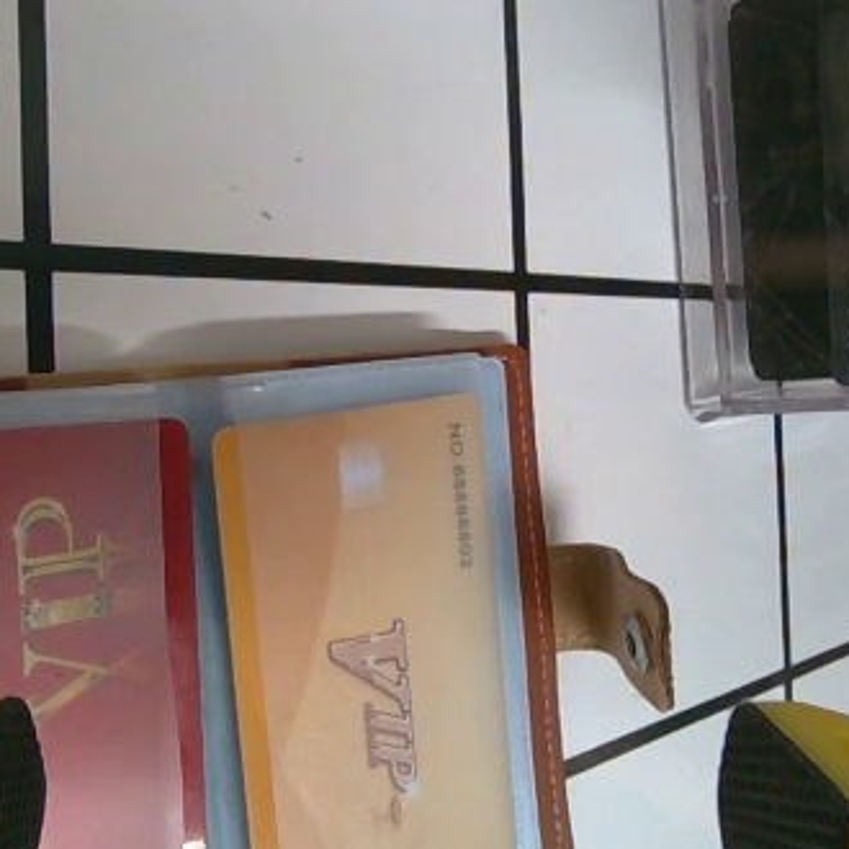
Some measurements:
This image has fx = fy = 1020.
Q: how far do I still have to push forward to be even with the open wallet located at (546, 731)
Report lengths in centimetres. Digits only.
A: 7.3
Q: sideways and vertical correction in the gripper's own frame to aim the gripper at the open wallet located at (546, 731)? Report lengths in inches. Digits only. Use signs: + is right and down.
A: 1.3, 2.9
